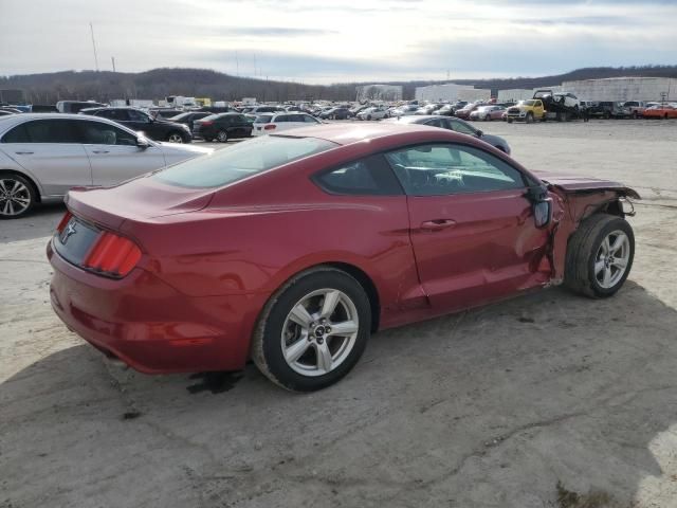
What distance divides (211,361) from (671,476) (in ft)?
7.41

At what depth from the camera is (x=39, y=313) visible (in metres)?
4.39

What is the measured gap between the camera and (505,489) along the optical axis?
2443mm

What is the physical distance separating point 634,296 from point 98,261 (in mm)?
4234

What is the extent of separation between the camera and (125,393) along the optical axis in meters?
3.24

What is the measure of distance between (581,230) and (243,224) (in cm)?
300

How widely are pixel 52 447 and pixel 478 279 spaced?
8.81 feet

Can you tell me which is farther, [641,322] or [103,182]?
[103,182]

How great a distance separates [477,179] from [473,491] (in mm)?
2162

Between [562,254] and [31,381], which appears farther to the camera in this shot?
[562,254]

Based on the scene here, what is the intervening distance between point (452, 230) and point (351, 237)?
797 mm

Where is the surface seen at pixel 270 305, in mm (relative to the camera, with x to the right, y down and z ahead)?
(-360, 270, 2930)

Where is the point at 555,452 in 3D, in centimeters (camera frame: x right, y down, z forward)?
(105, 96, 269)

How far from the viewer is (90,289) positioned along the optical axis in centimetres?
279

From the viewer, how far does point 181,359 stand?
2.82m

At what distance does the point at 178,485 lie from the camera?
2.47 meters

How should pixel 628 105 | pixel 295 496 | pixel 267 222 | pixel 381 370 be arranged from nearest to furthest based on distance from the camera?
1. pixel 295 496
2. pixel 267 222
3. pixel 381 370
4. pixel 628 105

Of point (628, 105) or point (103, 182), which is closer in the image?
point (103, 182)

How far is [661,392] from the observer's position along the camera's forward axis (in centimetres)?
324

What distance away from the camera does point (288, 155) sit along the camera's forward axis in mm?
3430

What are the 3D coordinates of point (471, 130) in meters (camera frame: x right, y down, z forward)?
(3.33, -3.09, 13.95)

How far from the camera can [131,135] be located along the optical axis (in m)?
8.91

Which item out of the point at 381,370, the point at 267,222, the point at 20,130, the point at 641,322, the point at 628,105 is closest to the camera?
the point at 267,222
